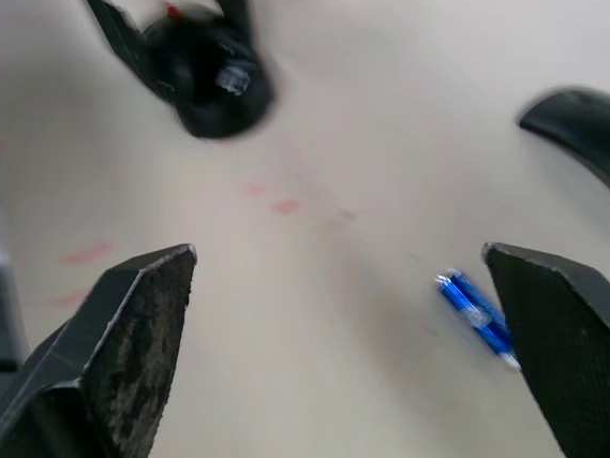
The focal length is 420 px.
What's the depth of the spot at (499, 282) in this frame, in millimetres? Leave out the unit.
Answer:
97
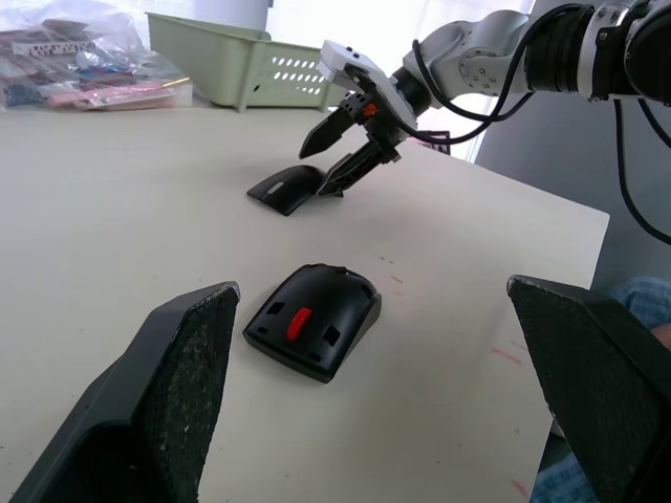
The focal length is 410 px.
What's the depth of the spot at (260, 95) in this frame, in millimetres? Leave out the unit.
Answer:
697
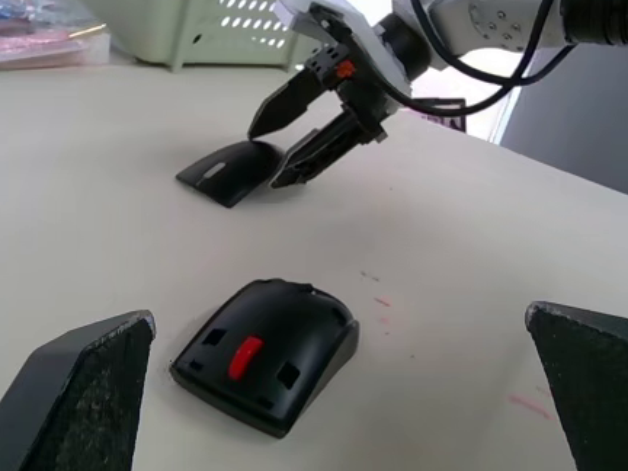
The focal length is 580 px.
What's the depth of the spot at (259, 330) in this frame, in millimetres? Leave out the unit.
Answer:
237
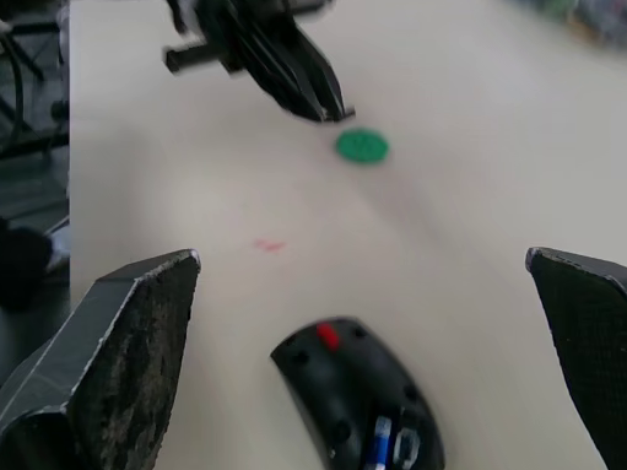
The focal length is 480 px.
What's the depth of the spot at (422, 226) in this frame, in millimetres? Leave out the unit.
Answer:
352
